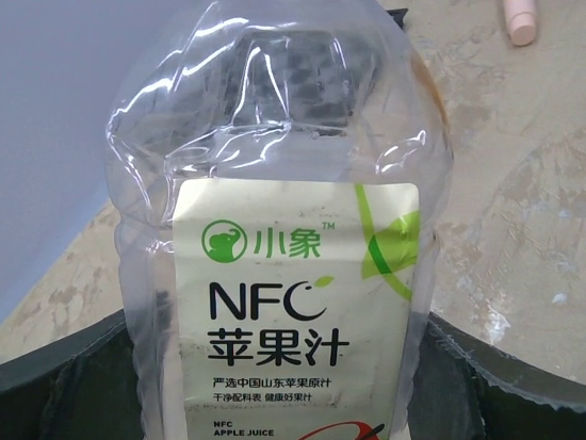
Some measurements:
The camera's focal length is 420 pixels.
**Question:** How far does the camera sit from the point at [544, 327], in cm?
**Answer:** 27.9

**Question:** How far does the camera sit from the point at [243, 66], in cm?
**Answer:** 9.5

**Question:** How far does the camera sit from the point at [484, 288], in cm?
**Answer:** 31.5

